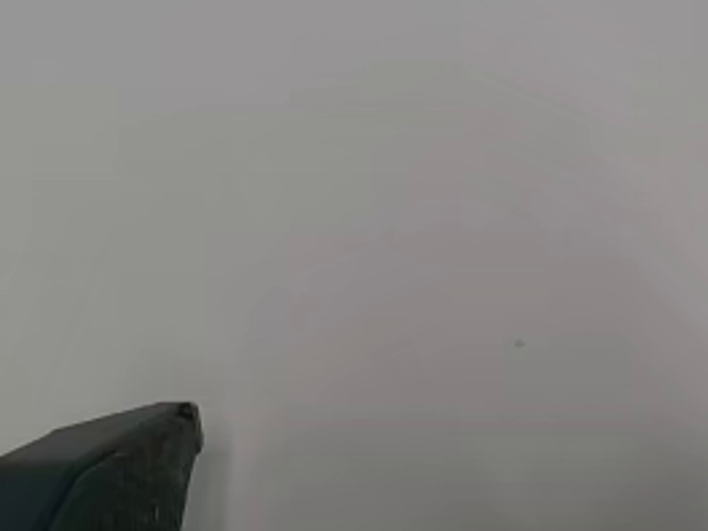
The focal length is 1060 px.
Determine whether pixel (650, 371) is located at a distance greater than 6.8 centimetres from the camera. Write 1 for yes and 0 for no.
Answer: 1
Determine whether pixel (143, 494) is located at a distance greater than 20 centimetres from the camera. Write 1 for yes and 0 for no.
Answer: 0
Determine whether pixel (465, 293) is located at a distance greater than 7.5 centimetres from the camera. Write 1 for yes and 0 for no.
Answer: 1
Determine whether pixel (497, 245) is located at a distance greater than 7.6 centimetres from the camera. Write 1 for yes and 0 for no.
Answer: 1
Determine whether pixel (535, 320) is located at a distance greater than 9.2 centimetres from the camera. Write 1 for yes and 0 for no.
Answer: 1
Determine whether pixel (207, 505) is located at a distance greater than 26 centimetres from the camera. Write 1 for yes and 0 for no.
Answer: 0
